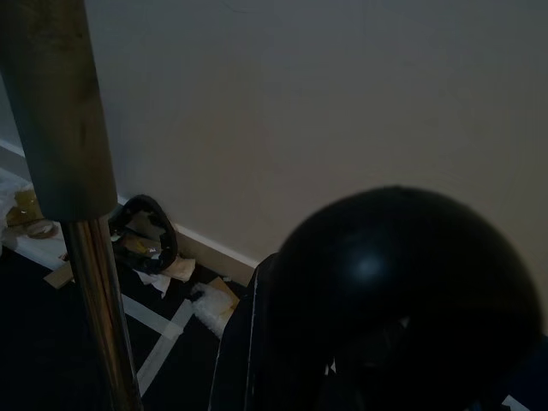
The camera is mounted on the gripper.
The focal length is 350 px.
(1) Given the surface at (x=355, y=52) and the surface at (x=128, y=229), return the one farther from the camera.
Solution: surface at (x=128, y=229)
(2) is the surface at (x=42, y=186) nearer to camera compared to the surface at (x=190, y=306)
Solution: yes
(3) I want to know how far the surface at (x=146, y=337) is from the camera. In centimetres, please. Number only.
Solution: 61.4
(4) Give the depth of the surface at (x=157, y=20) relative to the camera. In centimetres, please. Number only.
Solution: 41.8
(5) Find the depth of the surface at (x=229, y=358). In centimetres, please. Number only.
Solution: 6.5
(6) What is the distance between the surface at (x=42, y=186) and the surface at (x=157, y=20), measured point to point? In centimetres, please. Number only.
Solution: 38.6
